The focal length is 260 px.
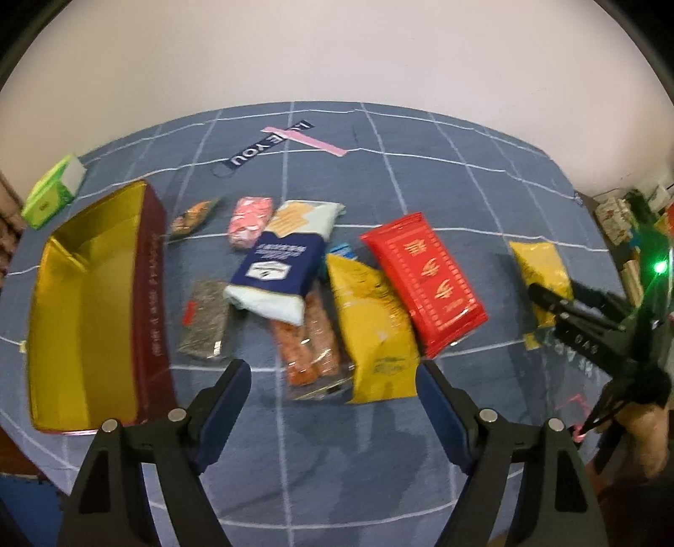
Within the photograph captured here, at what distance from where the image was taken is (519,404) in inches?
6.70

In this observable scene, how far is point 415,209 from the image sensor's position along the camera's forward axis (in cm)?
25.4

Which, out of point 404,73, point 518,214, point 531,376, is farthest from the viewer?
point 404,73

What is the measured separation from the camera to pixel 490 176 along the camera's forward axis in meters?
0.30

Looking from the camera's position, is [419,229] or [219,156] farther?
[219,156]

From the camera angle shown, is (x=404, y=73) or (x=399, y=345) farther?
(x=404, y=73)

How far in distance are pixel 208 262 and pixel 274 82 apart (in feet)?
1.11

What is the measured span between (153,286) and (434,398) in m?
0.22

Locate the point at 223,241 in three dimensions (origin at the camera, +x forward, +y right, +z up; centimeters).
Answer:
(22.5, -10.2, 4.6)

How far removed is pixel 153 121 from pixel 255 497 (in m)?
0.58

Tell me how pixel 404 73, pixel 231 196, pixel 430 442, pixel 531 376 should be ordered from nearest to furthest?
pixel 430 442, pixel 531 376, pixel 231 196, pixel 404 73

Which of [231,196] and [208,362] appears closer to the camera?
[208,362]

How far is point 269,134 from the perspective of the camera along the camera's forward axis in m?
0.30

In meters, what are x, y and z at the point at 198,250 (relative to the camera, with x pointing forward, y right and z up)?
(0.220, -0.127, 0.038)

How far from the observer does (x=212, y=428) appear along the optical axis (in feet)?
0.20

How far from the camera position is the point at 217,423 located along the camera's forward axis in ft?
0.22

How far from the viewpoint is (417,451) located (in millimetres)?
156

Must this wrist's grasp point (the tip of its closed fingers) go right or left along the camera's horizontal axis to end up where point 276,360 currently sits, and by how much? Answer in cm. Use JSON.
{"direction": "left", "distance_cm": 4.1}

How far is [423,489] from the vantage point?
141 millimetres

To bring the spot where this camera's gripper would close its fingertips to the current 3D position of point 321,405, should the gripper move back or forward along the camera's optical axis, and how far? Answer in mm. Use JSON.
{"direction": "forward", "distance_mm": 39}

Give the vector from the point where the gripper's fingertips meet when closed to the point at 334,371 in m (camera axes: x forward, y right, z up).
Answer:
(0.035, 0.002, -0.019)

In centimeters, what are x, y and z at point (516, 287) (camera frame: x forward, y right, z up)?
(22.2, 19.4, 0.4)

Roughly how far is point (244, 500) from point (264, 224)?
22.2cm

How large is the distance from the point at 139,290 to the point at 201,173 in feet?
0.60

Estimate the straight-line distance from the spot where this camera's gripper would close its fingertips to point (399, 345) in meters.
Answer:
0.06

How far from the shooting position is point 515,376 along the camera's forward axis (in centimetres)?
18.2

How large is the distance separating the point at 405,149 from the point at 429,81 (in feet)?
0.62
